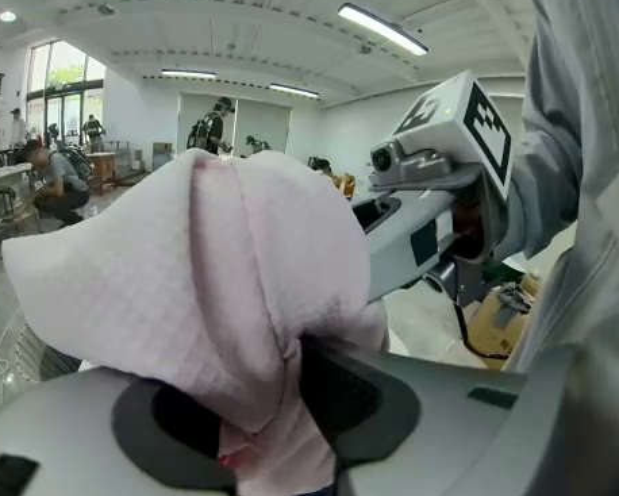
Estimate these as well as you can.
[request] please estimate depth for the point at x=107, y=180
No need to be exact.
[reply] 2.7 m.
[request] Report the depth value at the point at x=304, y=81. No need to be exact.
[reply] 3.7 m.
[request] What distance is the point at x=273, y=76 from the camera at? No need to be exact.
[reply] 3.5 m.
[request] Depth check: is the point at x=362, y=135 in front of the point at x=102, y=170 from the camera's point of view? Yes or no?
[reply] No.
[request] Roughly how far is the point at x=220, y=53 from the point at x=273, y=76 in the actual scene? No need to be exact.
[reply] 1.2 m.
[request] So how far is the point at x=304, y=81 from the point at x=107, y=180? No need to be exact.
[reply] 4.7 m.
